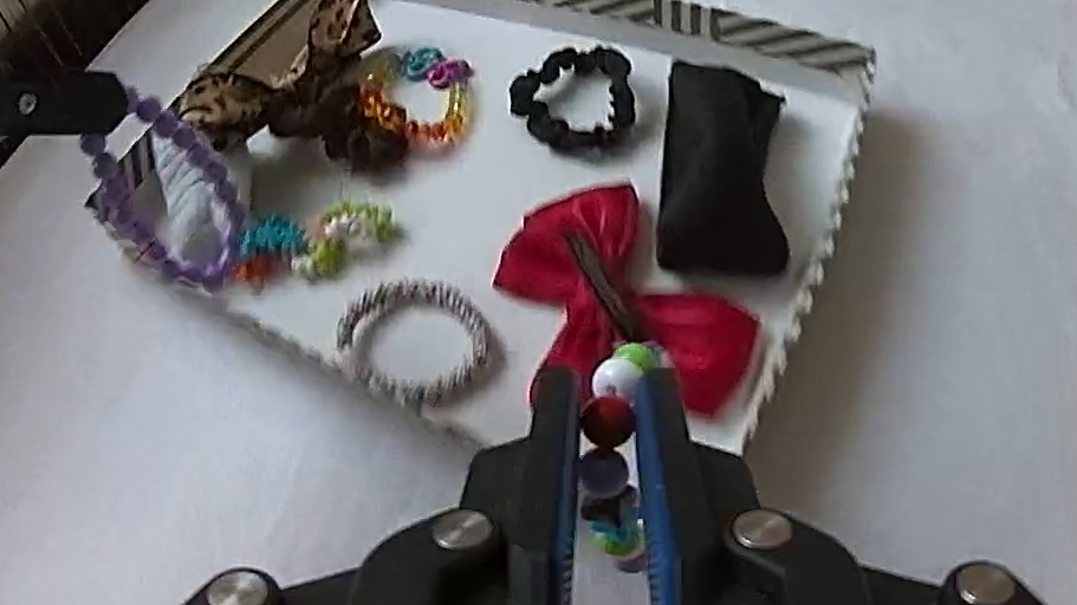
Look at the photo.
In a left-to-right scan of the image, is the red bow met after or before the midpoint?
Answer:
after
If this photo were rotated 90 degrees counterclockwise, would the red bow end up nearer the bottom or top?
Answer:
top
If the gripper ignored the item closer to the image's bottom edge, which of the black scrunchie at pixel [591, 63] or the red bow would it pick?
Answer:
the black scrunchie
